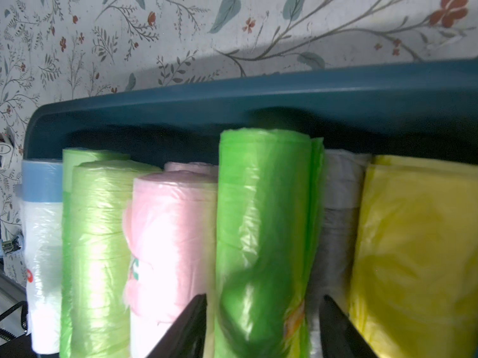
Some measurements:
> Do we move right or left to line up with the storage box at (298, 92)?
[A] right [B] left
A
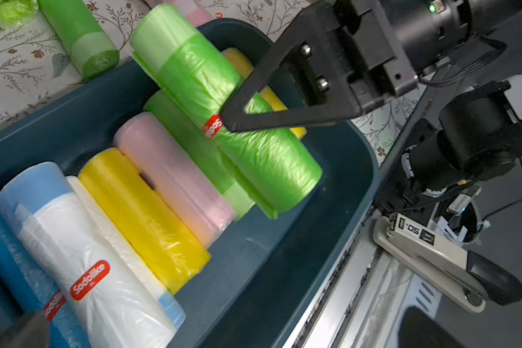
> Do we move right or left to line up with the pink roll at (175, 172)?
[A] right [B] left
B
